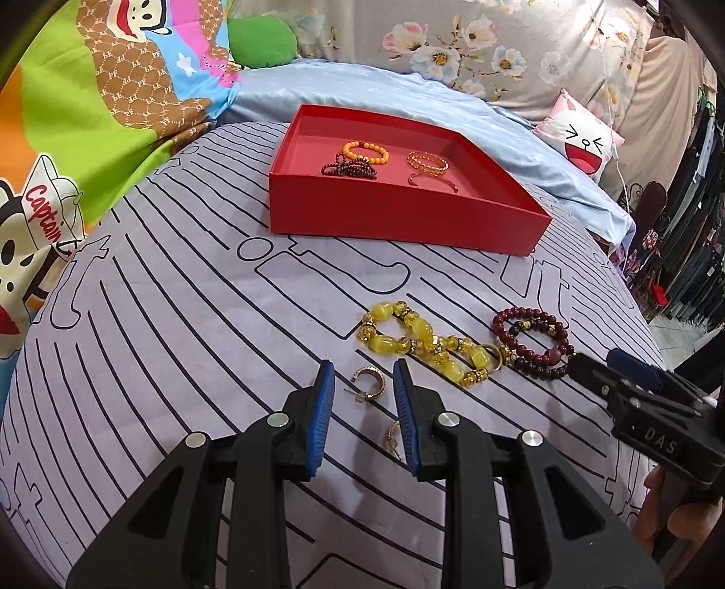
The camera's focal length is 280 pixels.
the surface at x=385, y=56 camera distance: 35 inches
sensor-to-surface at x=330, y=86 distance: 20 inches
the surface at x=207, y=129 depth value: 14 inches
